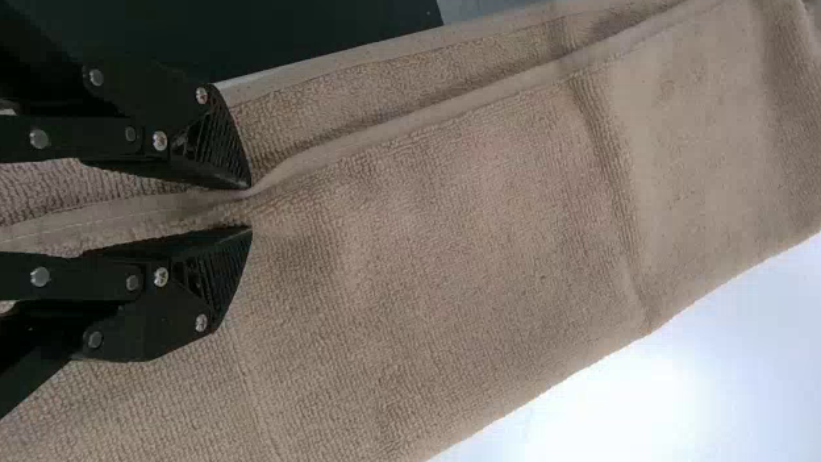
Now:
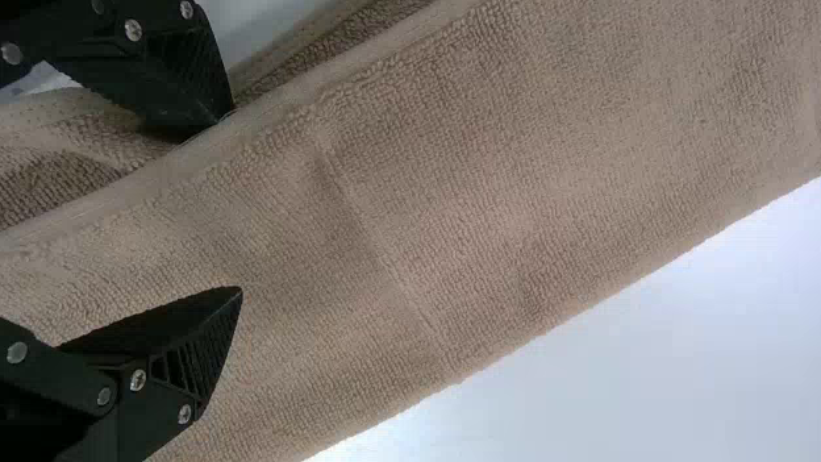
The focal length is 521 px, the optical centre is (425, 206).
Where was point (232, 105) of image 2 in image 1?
moved
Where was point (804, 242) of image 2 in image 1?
[631, 436]
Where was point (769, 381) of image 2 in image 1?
out of view
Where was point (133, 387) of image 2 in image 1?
on the gripper
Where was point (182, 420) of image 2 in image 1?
on the gripper
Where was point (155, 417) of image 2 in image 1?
on the gripper
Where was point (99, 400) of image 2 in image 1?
on the gripper
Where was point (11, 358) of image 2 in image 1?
on the gripper
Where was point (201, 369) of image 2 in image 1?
on the gripper
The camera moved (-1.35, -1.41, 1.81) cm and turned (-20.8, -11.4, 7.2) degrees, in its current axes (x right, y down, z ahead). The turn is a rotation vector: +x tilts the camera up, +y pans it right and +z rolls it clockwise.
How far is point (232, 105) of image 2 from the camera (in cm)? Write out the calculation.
Same point in image 1: it moved, so can't triangulate
Depth by eye ≈ 19.7 cm
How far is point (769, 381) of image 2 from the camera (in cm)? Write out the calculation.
Same point in image 1: out of view, so can't triangulate
Depth by eye ≈ 29.4 cm
